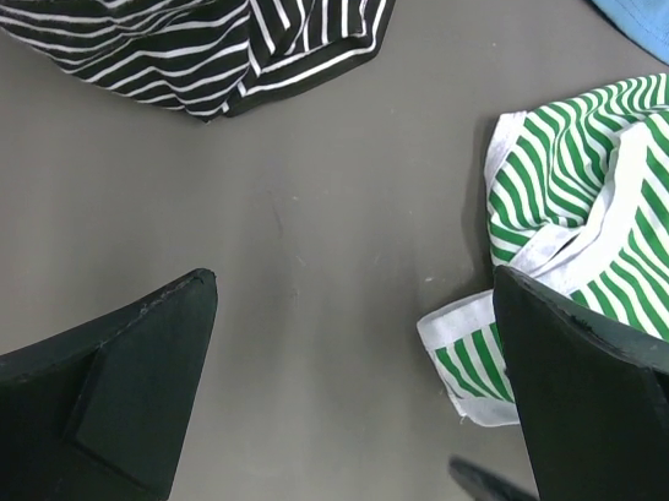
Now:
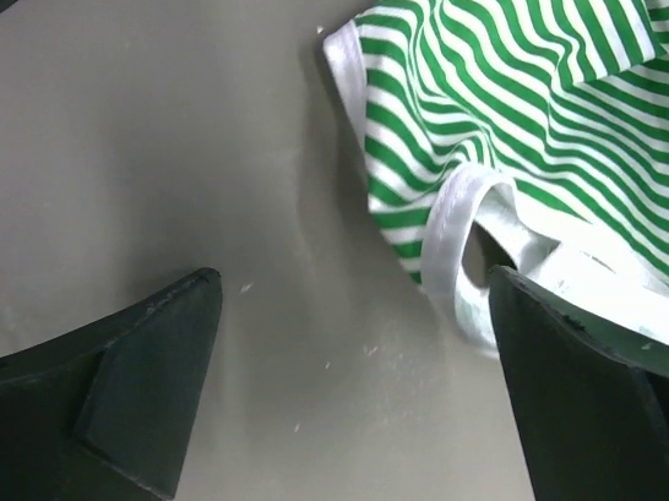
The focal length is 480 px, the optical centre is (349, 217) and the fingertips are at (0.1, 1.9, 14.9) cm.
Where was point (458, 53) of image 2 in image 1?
[597, 153]
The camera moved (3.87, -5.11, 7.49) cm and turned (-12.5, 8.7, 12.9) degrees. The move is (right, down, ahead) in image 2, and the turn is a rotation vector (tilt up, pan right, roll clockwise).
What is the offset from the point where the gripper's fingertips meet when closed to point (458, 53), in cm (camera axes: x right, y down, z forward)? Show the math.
Match in image 1: (597, 153)
Lens distortion: small
Corrected for the turn = (597, 153) rotated by (12.5, -8.7, -12.9) degrees = (492, 3)
Parallax in y = 3 − 53 = -50 px
Pixels from centre = 3 − 217 = -214 px
Depth = (focal length × move down − pixels from centre × move ahead) / parallax = (480 × (-5.11) − (-214) × 7.49) / (-50) = (-2452.8 − (-1602.86)) / (-50) = -849.94 / (-50) = 17.0 cm
Right of the camera = (x − centre x) × depth / focal length = (458 − 349) × 17.0 / 480 = 3.9 cm
Down from the camera = (y − centre y) × depth / focal length = (53 − 217) × 17.0 / 480 = -5.8 cm
Offset = (right, down, depth) − fingertips = (3.9, -5.8, 17.0) − (0.1, 1.9, 14.9) = (3.8, -7.7, 2.1) cm
Between the fingers? no
